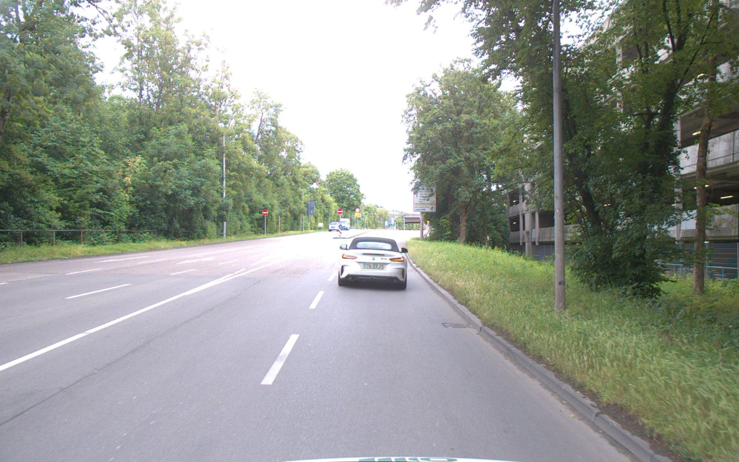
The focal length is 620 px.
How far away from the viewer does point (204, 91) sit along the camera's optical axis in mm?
51410

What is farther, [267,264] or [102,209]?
[102,209]

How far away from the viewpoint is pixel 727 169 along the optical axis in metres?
27.2

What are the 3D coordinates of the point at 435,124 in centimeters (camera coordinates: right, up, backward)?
(465, 753, -4778)

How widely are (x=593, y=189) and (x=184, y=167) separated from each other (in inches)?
1257

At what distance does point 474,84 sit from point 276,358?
8.66 metres

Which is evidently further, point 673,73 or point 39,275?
point 39,275

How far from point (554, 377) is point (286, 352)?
10.8 feet

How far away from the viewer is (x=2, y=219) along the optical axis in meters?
24.7

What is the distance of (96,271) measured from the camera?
1980 cm

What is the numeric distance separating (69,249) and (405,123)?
34521mm

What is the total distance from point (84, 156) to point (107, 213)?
126 inches

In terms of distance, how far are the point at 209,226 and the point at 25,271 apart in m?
27.2

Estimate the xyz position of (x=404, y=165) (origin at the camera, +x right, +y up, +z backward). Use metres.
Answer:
(2.18, 4.51, -47.37)

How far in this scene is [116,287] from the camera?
14.8 m

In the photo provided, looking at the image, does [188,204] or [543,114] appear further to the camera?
[188,204]

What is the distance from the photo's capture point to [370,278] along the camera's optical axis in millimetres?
15639

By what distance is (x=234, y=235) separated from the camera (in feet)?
182

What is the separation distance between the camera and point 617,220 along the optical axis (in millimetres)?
14444

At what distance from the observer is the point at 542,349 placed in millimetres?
7498

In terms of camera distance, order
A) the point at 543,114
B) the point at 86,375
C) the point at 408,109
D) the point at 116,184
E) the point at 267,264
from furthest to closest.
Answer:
the point at 408,109 → the point at 116,184 → the point at 267,264 → the point at 543,114 → the point at 86,375

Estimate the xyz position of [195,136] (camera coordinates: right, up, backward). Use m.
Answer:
(-13.01, 6.28, -44.99)

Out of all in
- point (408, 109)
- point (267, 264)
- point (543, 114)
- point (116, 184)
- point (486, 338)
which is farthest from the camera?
point (408, 109)
